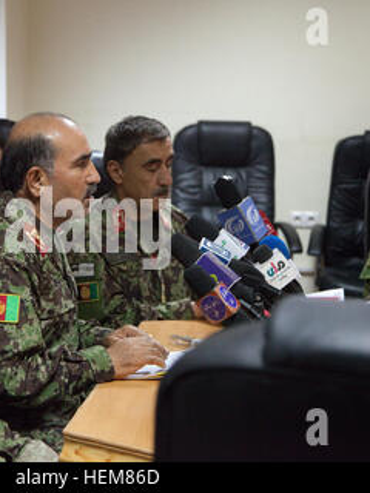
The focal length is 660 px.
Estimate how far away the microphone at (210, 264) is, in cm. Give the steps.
Opposite edges: (171, 237), (238, 282)
Physical size parallel to the image plane ≈ 18.1 cm
Size in the image = √((238 − 171)² + (282 − 237)²) = 81 px
Distance = focal length × physical size ÷ size in the image = 660 × 18.1 ÷ 81 = 147.5 cm
